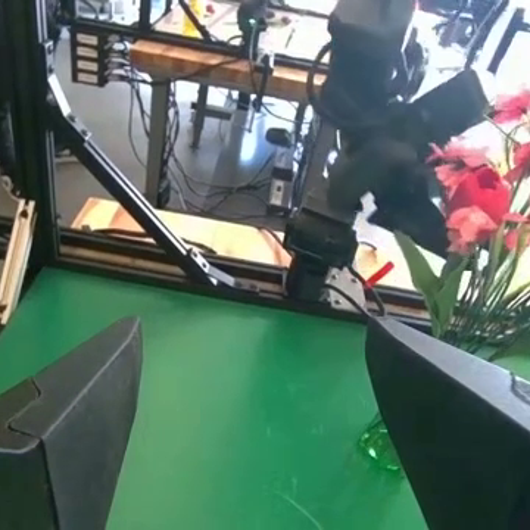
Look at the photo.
- Looking at the image, does the pink flower located at (470, 225) sit to the right of the end effector?
- Yes.
- In gripper-forward terms, how far away is the pink flower located at (470, 225) from the tips? Round it.
- The pink flower located at (470, 225) is 7 inches ahead.
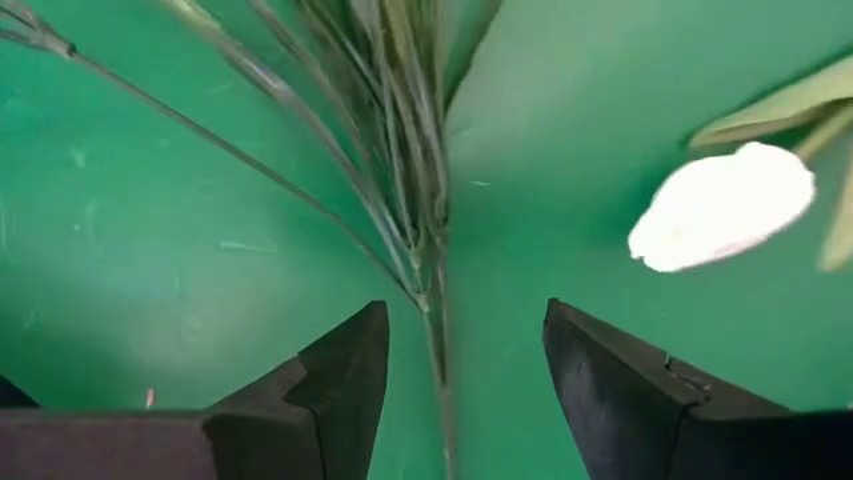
- Looking at the image, does the stem located at (833, 126) sit to the right of the end effector?
- Yes.
